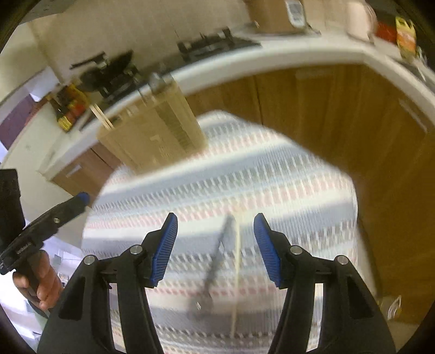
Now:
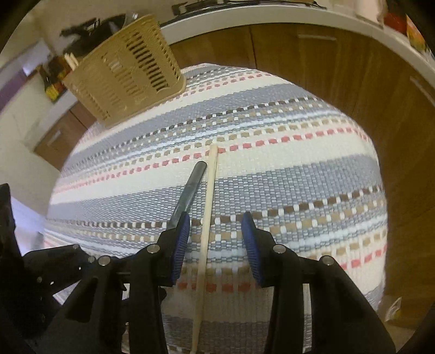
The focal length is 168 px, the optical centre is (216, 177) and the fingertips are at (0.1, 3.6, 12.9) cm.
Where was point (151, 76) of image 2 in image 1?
[178, 136]
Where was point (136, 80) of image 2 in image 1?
[165, 139]
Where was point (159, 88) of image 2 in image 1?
[185, 145]
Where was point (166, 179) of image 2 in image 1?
[201, 230]
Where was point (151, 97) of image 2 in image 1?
[178, 152]
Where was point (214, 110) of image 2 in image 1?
[233, 170]
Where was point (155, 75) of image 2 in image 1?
[181, 135]
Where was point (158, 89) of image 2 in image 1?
[184, 147]
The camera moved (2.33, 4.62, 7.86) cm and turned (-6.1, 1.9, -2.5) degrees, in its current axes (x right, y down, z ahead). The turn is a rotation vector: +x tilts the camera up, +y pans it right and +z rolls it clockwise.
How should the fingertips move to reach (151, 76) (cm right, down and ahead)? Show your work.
Same point in image 1: (178, 136)
Lens distortion: too large to triangulate
Depth by eye: about 21.0 cm
Right of the camera: about -10.0 cm
Down from the camera: about -15.5 cm
Offset = (right, down, depth) - fingertips = (-10.0, -15.5, 21.0) - (0.1, 3.6, 12.9) = (-10.1, -19.1, 8.1) cm
Between the fingers? no
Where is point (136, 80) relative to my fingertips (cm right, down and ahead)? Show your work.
Same point in image 1: (165, 139)
Lens distortion: too large to triangulate
Depth by eye: about 20.7 cm
Right of the camera: about -12.5 cm
Down from the camera: about -15.0 cm
Offset = (right, down, depth) - fingertips = (-12.5, -15.0, 20.7) - (0.1, 3.6, 12.9) = (-12.6, -18.6, 7.8) cm
Between the fingers? no
